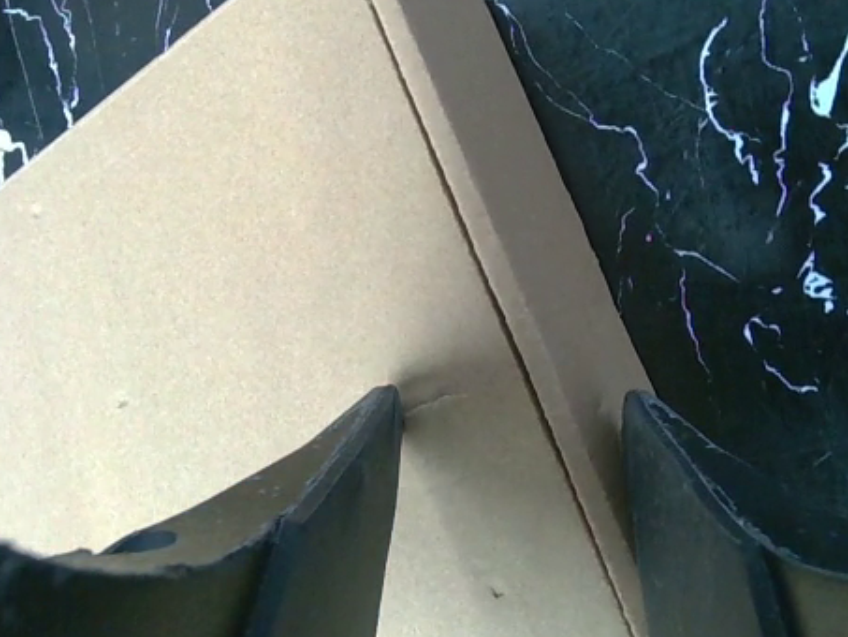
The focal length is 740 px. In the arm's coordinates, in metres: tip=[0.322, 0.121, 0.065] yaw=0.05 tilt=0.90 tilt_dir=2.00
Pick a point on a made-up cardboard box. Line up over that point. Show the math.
Made-up cardboard box: pixel (317, 210)
Where the gripper would land: (509, 408)
Offset right in the picture ≈ -0.039 m
Offset up in the picture ≈ 0.041 m
Picture right, in the arm's axes = (cos(yaw), sin(yaw)) = (cos(0.05), sin(0.05)) = (0.999, 0.050)
Picture up, in the arm's axes = (-sin(yaw), cos(yaw)) = (-0.050, 0.999)
Move = offset right · picture right + offset up · picture up = -0.039 · (0.999, 0.050) + 0.041 · (-0.050, 0.999) = (-0.041, 0.039) m
Goal = tip + move = (0.322, 0.121) + (-0.041, 0.039) = (0.281, 0.160) m
Length of the move = √((-0.041)² + 0.039²) = 0.057 m
Lined up before the move (within 0.02 m)? 0.057 ≥ 0.02, so no
